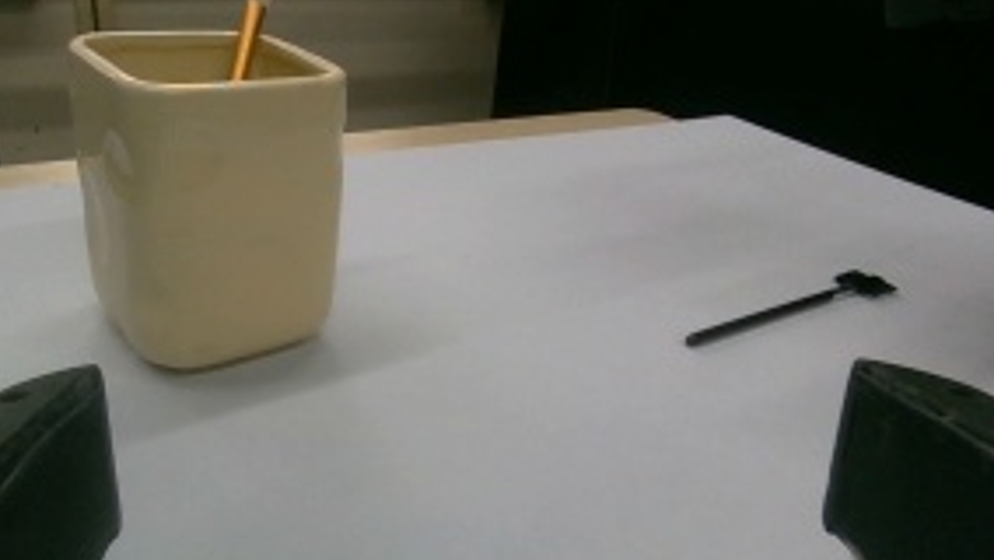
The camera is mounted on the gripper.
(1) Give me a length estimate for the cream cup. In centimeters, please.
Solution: 13.5
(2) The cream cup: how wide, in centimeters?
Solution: 9.4
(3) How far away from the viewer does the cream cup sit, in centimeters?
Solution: 25.4
